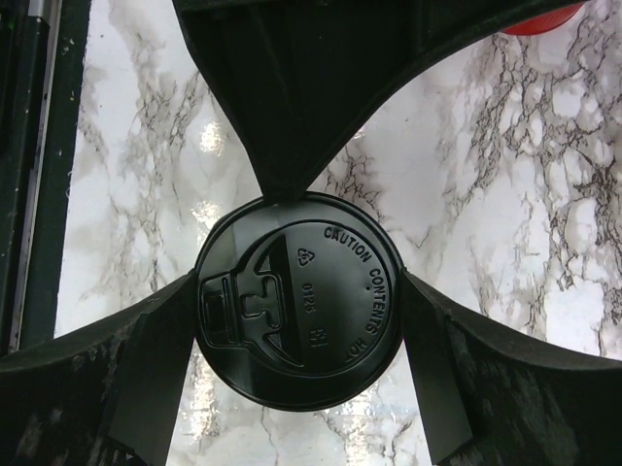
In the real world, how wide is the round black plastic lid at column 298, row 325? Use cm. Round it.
Around 7 cm, I'd say.

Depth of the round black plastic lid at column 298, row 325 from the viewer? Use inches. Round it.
Maybe 6 in.

